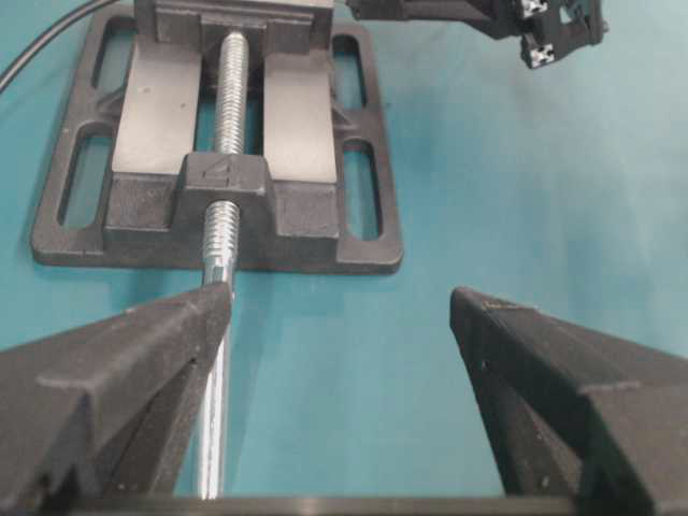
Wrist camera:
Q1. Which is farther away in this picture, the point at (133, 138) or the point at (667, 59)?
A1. point at (667, 59)

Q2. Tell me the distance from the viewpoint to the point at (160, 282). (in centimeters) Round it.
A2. 28

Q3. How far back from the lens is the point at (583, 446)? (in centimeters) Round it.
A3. 10

